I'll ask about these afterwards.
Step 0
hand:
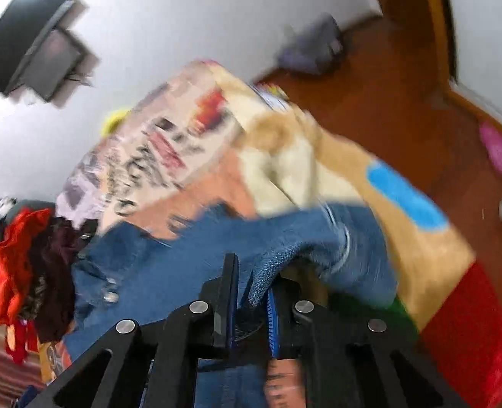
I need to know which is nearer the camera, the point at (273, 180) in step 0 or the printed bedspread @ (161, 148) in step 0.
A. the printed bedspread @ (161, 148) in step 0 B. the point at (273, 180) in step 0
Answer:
B
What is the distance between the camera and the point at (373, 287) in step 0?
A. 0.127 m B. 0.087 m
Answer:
A
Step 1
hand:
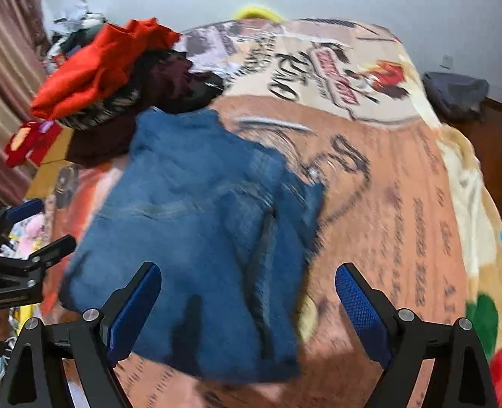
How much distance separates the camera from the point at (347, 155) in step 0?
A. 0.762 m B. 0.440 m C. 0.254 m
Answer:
C
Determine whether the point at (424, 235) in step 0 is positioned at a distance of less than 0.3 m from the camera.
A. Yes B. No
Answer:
A
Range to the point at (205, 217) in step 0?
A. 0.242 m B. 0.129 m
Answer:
A
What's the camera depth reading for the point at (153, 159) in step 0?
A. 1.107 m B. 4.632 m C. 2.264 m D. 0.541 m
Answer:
D
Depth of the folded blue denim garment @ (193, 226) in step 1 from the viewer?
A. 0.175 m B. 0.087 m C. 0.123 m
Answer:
A
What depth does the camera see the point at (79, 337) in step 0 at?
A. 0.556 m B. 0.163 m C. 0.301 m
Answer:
C
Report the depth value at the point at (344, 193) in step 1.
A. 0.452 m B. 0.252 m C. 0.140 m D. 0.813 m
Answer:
B
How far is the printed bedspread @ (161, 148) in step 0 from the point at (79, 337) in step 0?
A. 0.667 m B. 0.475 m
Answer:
B
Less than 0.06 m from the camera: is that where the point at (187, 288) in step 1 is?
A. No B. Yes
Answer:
A
